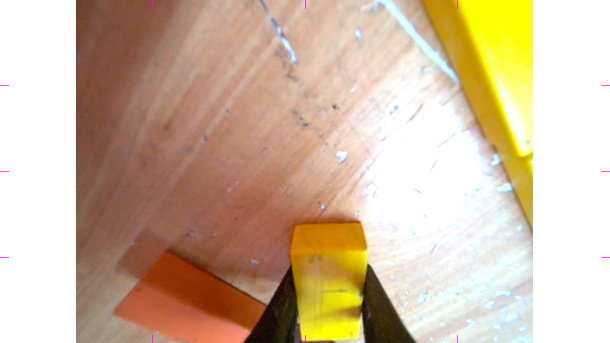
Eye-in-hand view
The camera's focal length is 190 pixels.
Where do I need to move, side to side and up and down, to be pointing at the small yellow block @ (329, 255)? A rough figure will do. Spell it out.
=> zero inches to the left, one inch up
